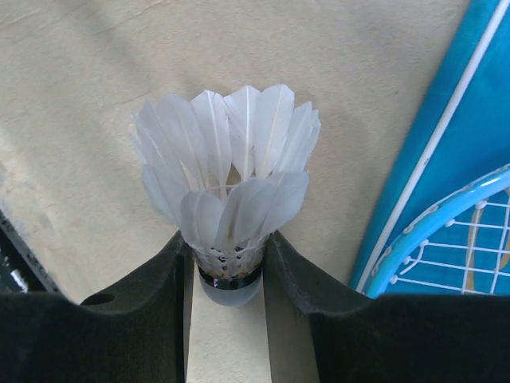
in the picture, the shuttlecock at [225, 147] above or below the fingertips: above
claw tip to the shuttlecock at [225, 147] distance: 3.7 cm
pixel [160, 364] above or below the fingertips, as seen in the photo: below
